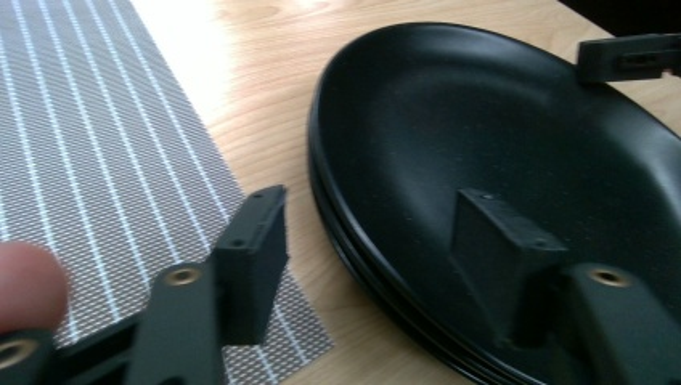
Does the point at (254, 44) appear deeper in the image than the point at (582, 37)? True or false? false
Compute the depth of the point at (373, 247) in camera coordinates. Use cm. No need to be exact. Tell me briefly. The depth is 12 cm.
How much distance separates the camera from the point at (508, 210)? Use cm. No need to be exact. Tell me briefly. Depth: 9 cm.
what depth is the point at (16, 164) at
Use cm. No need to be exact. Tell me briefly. About 15 cm from the camera.
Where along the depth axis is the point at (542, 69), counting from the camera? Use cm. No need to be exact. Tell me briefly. Approximately 22 cm.
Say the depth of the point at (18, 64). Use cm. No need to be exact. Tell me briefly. About 18 cm.
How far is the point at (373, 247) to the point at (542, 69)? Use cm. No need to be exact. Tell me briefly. Approximately 18 cm.
